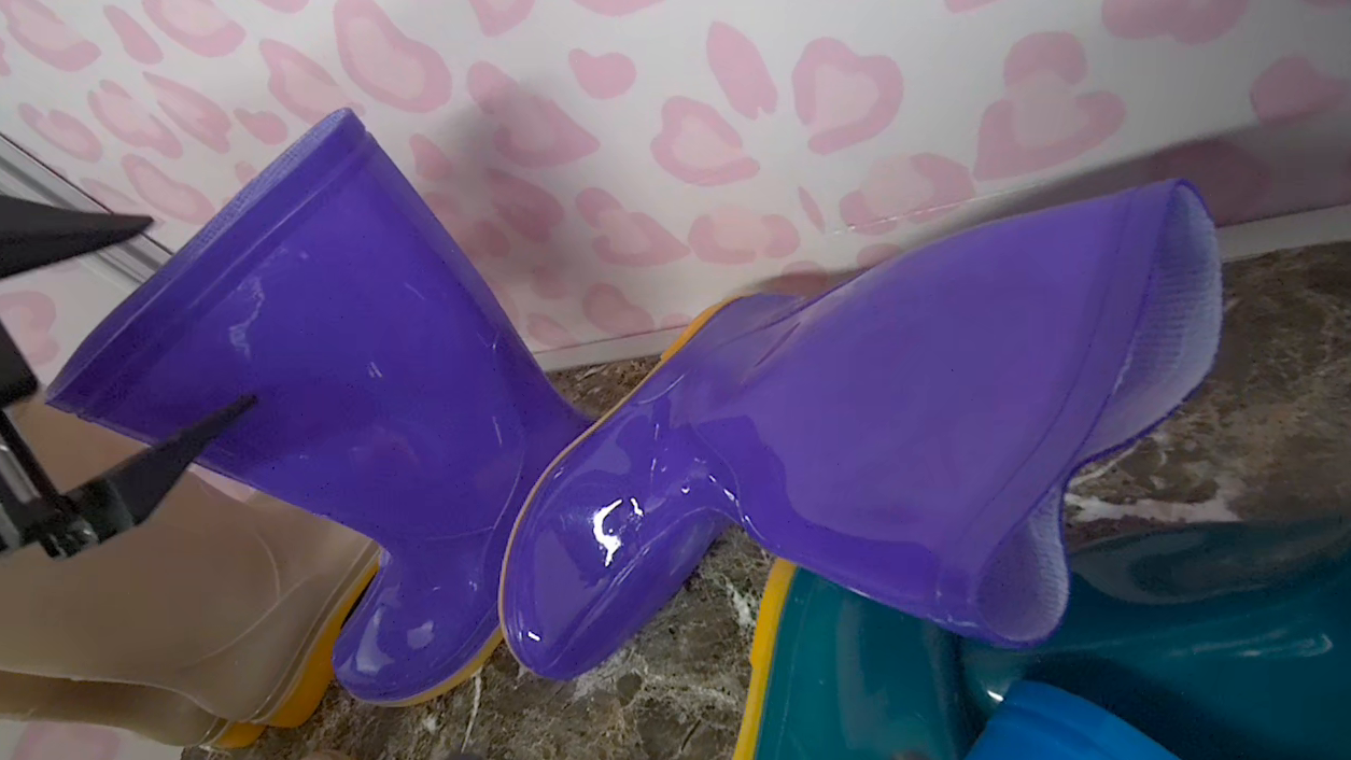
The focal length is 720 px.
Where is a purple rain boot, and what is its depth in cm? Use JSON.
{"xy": [881, 419], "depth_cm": 25.9}
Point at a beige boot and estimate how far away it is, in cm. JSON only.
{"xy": [170, 634], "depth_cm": 46.5}
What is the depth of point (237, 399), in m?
0.32
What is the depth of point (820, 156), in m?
0.41
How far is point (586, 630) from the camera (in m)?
0.38
